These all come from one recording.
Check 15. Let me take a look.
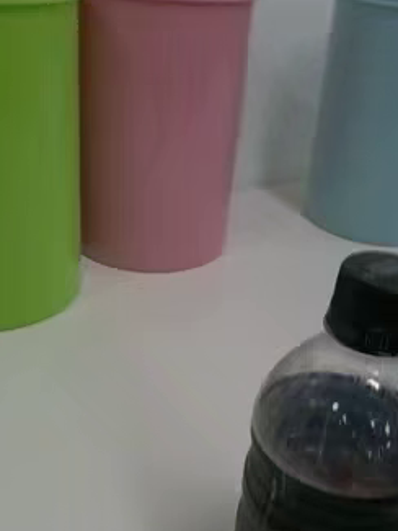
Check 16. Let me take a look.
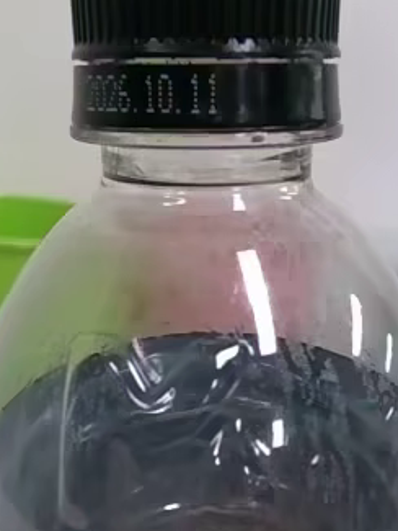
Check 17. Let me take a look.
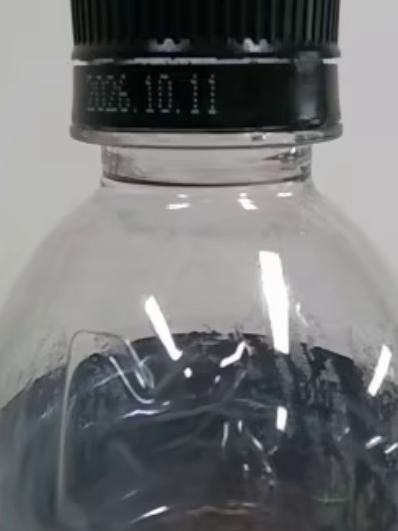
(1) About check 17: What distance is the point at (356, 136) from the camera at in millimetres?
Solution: 394mm
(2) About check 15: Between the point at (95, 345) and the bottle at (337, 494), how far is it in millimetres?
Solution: 300mm
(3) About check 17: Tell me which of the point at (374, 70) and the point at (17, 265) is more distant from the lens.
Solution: The point at (374, 70)
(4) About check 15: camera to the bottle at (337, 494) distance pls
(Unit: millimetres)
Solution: 196mm
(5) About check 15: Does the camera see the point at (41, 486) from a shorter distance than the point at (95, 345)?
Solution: Yes
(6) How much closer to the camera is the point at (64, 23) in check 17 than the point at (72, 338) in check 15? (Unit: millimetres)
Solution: 150mm
